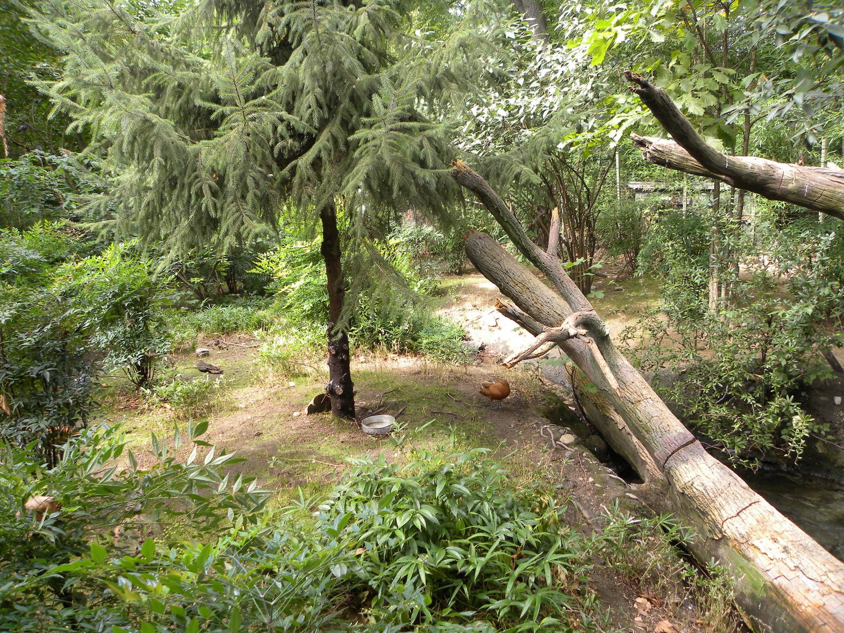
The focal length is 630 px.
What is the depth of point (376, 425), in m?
6.157
